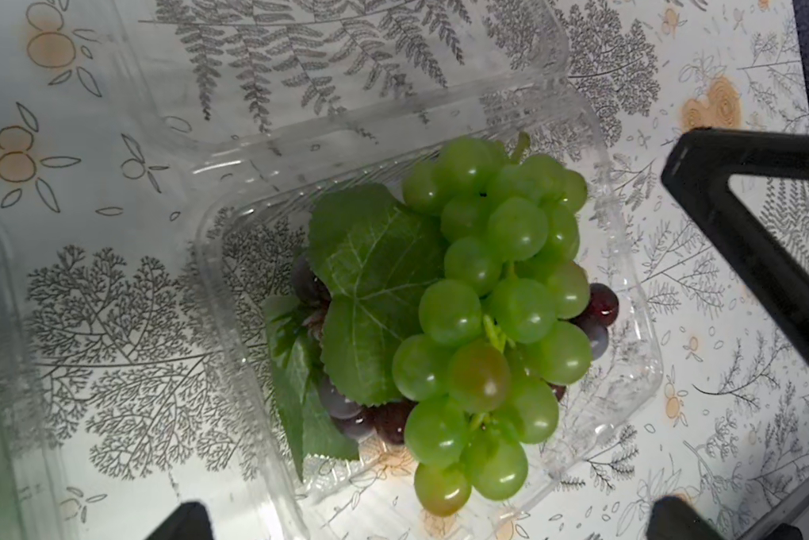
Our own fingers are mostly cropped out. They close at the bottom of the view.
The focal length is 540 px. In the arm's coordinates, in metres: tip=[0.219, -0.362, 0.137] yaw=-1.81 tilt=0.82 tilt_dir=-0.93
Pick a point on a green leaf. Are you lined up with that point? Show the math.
Green leaf: at (381, 266)
Going straight down, the gripper lands at: (238, 408)
Error right in the picture ≈ 0.026 m
Error up in the picture ≈ 0.046 m
Picture right, in the arm's axes = (cos(yaw), sin(yaw)) = (cos(-1.81), sin(-1.81)) = (-0.237, -0.972)
Picture up, in the arm's axes = (-sin(yaw), cos(yaw)) = (0.972, -0.237)
Move = error right × picture right + error up × picture up = 0.026 × (-0.237, -0.972) + 0.046 × (0.972, -0.237) = (0.039, -0.036) m
New position = tip + move = (0.219, -0.362) + (0.039, -0.036) = (0.258, -0.398) m
Length of the move = √(0.039² + (-0.036)²) = 0.053 m
Lined up (within 0.02 m)? 0.053 ≥ 0.02, so no
